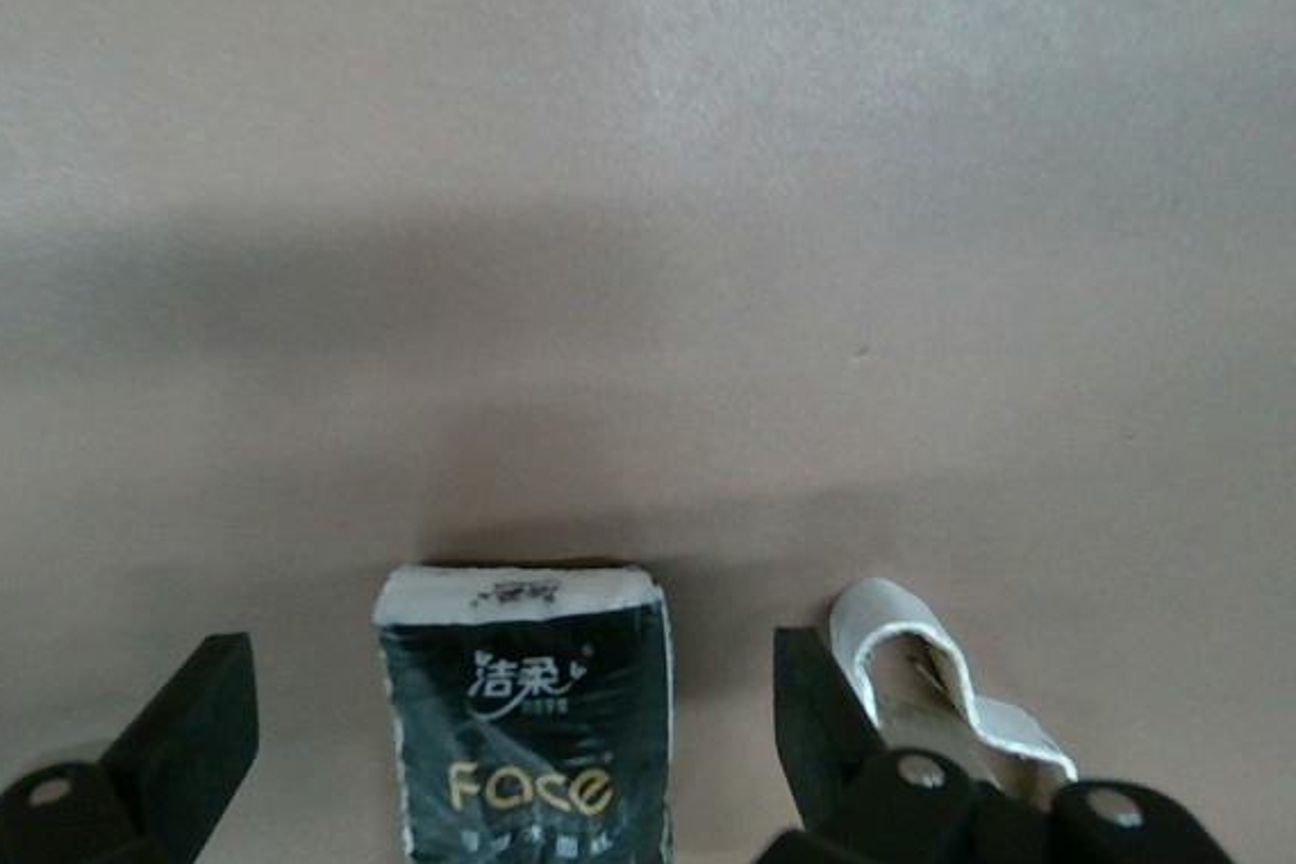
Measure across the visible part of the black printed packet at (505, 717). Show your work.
Actual size ~ 5.1 cm
Opposite edges: (394, 717), (674, 717)
Size in pixels = 674 - 394 = 280 px
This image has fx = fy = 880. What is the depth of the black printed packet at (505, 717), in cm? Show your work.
Depth = focal length * actual size / size in pixels = 880 * 5.1 / 280 = 16.0 cm
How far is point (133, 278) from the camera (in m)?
0.172
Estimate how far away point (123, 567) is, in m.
0.183
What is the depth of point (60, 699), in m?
0.188
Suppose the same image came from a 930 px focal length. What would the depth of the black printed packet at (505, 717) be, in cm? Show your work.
Depth = focal length * actual size / size in pixels = 930 * 5.1 / 280 = 16.9 cm
